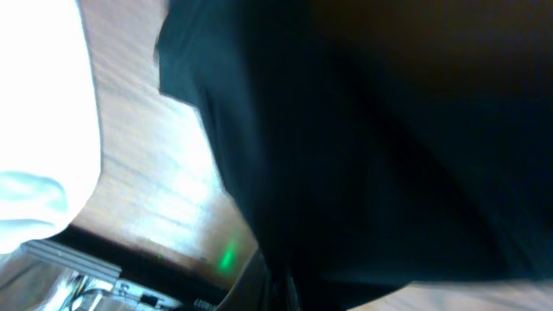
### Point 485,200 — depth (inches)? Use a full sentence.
The distance from the camera to point 485,200 comes out to 6.6 in.

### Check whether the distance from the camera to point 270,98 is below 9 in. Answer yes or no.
yes

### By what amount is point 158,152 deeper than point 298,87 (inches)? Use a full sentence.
With point 298,87 set to zero depth, point 158,152 sits at 1.7 in.

